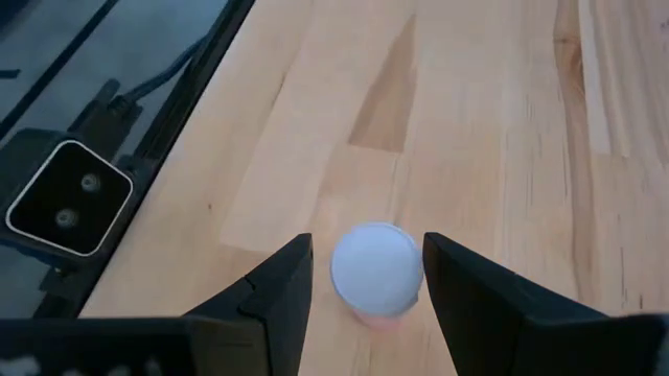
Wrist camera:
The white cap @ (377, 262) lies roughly 1.2 centimetres from the fingertips.
